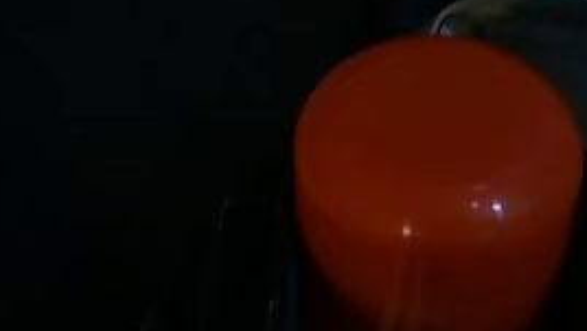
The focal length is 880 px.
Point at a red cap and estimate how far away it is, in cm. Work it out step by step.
Position in the image: (441, 152)
Edges: (309, 254), (564, 254)
Apparent size = 564 - 309 = 255 px
Actual size ≈ 2.2 cm
Depth = focal length * actual size / apparent size = 880 * 2.2 / 255 = 7.6 cm
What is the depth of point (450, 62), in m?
0.086
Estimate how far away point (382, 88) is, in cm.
8.4
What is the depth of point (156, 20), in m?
0.554
